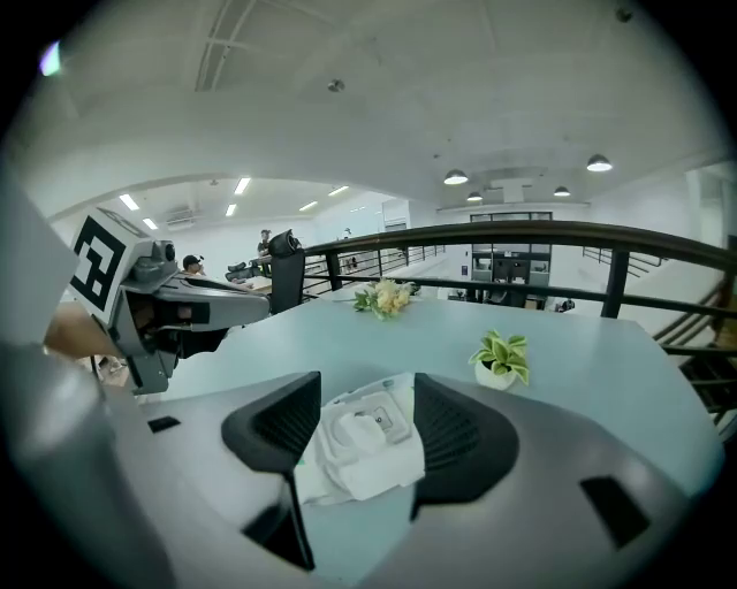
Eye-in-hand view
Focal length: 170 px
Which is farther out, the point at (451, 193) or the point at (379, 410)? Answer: the point at (451, 193)
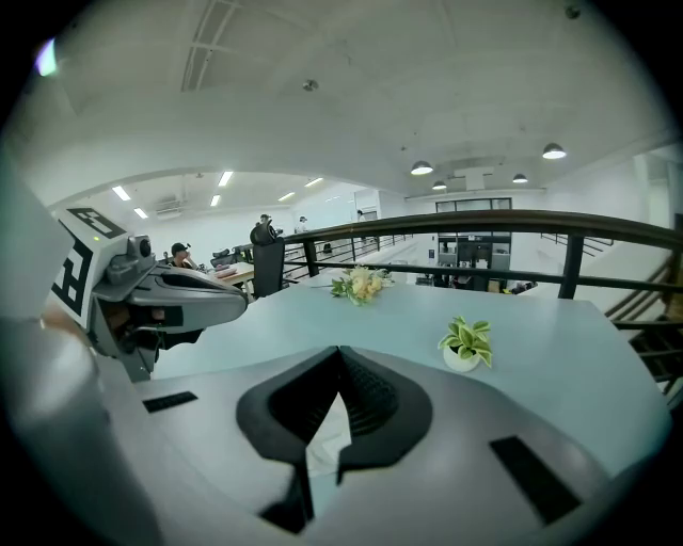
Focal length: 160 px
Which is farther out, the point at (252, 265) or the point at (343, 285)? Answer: the point at (252, 265)
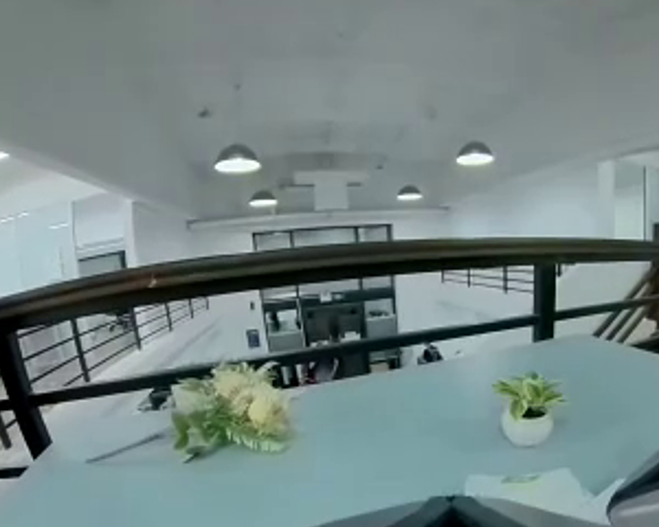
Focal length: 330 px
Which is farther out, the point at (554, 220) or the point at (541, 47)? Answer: the point at (554, 220)
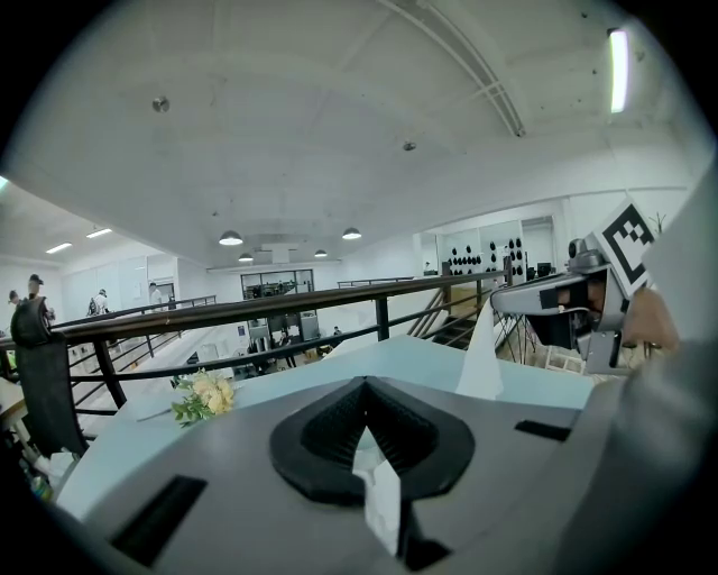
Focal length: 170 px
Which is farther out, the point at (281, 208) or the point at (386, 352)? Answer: the point at (281, 208)
